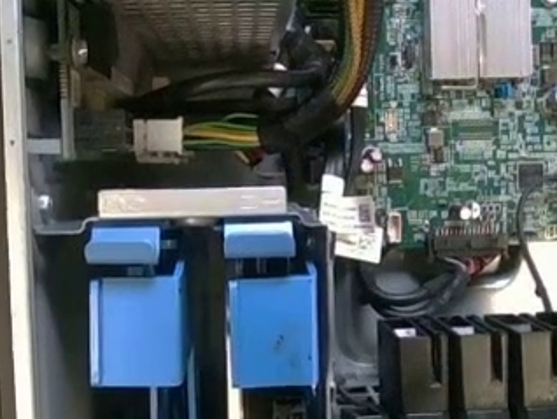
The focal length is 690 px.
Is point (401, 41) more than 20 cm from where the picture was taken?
yes
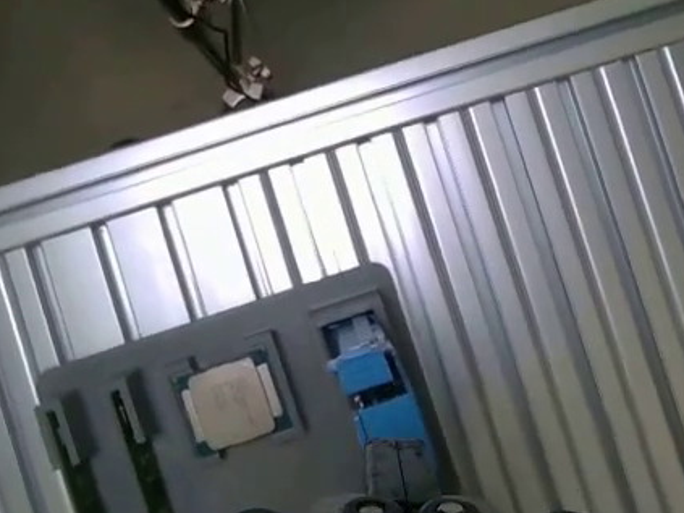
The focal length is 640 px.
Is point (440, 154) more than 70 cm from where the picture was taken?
no
